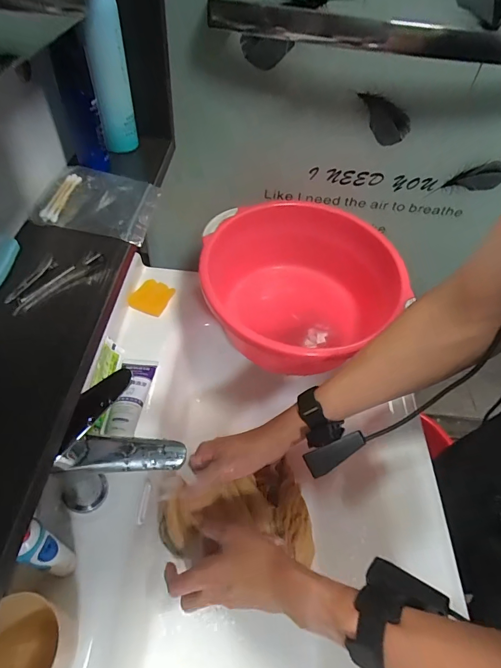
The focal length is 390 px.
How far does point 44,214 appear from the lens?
36.2cm

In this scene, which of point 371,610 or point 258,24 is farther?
point 258,24

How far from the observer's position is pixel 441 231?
688 millimetres

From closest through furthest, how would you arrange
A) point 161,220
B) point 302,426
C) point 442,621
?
point 442,621 → point 302,426 → point 161,220

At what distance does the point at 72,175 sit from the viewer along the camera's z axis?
40.2cm

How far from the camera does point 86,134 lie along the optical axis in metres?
0.412

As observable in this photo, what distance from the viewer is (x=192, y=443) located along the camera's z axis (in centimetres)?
66.4

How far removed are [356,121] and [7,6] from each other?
1.499ft

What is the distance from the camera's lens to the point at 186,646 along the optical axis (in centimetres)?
48.0

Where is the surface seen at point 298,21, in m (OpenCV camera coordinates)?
(0.055, -0.362, 0.446)

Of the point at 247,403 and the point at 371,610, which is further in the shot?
the point at 247,403

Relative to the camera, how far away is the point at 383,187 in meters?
0.635

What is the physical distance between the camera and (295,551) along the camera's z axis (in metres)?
0.514

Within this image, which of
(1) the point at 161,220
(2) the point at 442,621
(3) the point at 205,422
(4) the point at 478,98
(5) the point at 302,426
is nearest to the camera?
(2) the point at 442,621

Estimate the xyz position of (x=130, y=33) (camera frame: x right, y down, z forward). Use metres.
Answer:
(-0.150, -0.375, 0.481)

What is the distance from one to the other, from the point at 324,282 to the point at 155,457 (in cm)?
46.7

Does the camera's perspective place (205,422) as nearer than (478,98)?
No

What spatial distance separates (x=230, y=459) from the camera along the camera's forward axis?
17.92 inches

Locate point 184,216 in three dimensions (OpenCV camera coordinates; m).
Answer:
(-0.146, -0.260, 0.857)

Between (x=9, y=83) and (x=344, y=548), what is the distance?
31.35 inches

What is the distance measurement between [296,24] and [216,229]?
0.898 ft

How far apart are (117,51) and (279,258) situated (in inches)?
15.18

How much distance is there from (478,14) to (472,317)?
388mm
